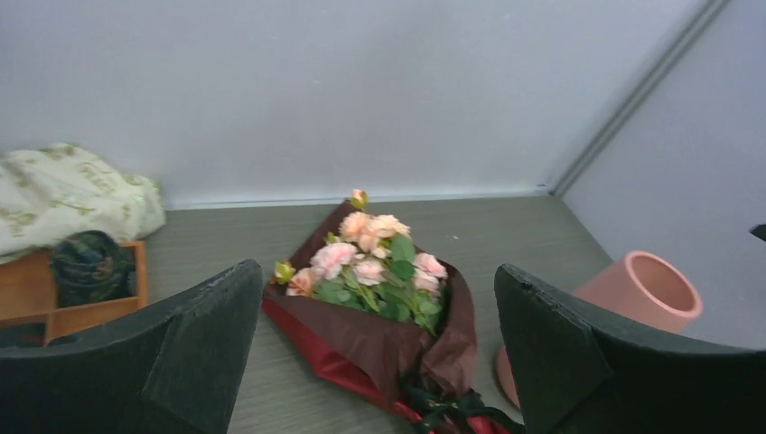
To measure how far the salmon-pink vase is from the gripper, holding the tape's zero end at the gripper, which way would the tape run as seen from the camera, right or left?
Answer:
right
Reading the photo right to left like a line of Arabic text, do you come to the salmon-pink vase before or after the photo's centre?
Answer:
before
